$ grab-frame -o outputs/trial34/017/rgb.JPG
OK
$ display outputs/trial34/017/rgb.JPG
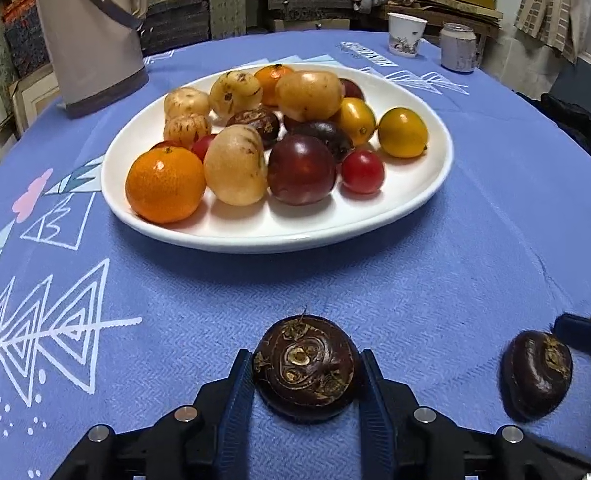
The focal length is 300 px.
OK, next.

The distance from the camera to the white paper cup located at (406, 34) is 439 millimeters.
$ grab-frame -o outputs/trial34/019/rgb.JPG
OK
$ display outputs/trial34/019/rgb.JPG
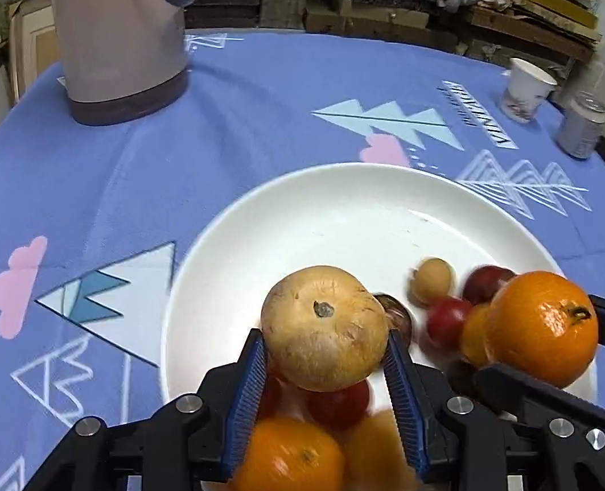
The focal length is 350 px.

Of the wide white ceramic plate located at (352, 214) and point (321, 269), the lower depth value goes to point (321, 269).
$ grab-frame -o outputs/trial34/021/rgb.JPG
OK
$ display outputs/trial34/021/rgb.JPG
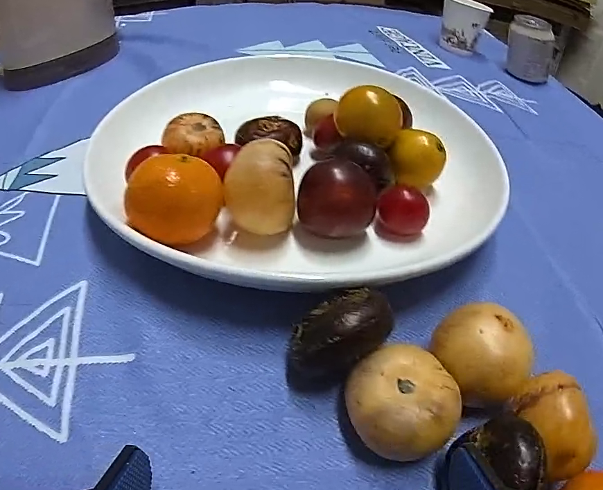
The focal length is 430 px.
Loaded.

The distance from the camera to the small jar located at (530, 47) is 480 millimeters.
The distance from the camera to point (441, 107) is 307 millimeters.
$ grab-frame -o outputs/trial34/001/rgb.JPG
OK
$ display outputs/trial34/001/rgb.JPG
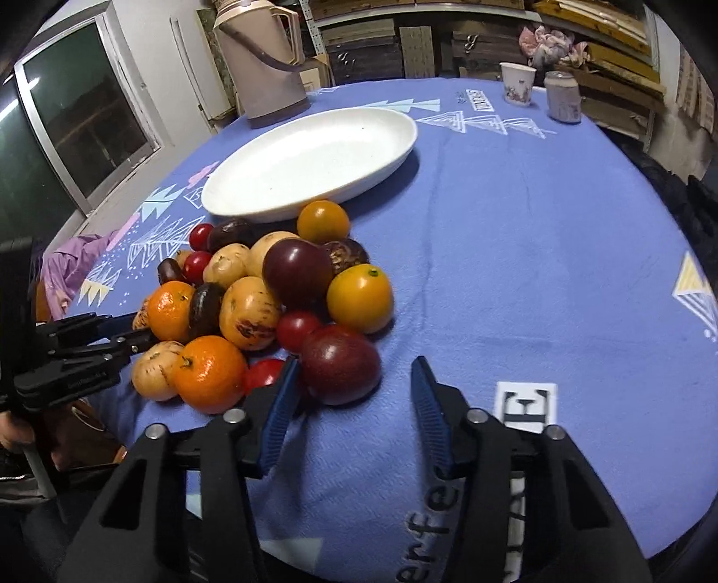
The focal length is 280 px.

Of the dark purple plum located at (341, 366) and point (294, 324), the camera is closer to the dark purple plum located at (341, 366).
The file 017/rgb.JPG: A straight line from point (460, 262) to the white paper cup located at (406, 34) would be 497 millimeters long.
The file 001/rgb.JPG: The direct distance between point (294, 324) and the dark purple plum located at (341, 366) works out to 45 millimeters.
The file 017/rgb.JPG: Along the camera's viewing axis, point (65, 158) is 278 millimeters out.
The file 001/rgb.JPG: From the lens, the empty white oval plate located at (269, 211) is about 204 millimeters away.
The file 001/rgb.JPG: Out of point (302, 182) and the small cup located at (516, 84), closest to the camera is point (302, 182).
